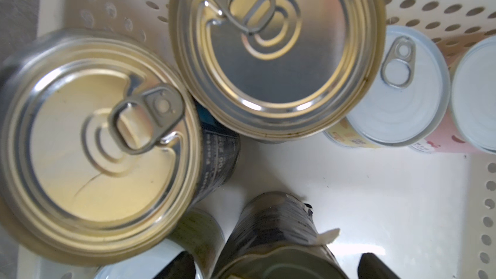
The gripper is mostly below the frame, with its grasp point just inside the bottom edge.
The distance from the fingertips to the dark-labelled can at (110, 151) is 0.09 m.
